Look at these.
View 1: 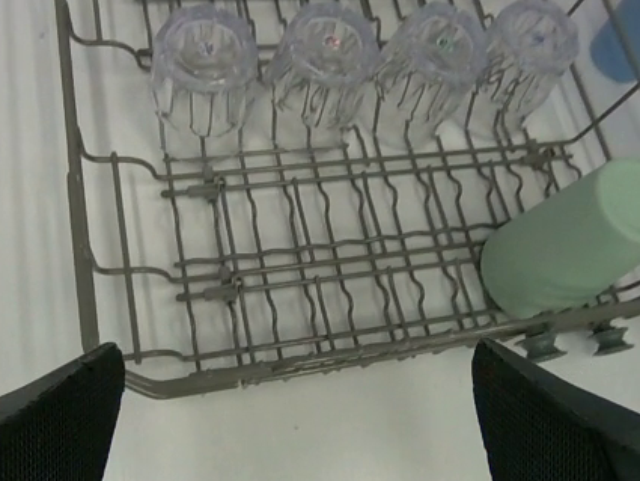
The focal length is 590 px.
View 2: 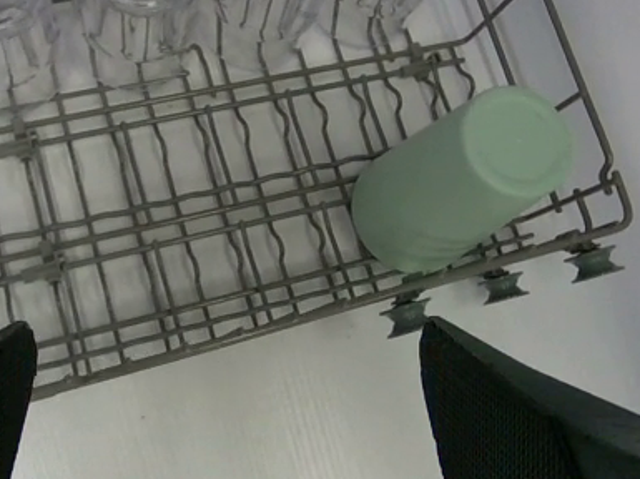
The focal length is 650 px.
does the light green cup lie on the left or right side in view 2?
Right

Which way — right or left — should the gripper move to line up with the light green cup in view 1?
Right

